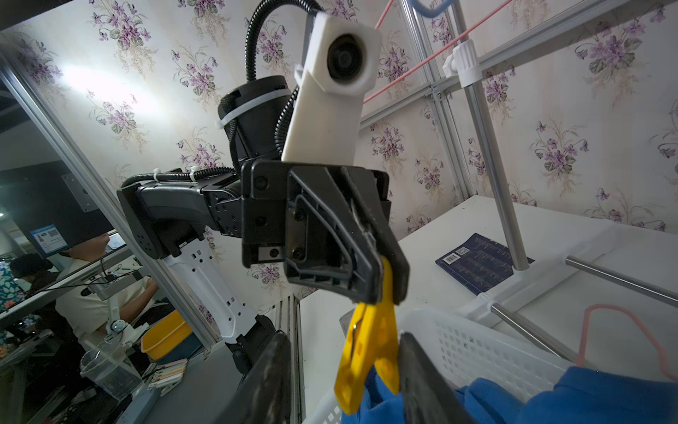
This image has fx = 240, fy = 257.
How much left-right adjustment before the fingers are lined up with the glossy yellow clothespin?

1.1 cm right

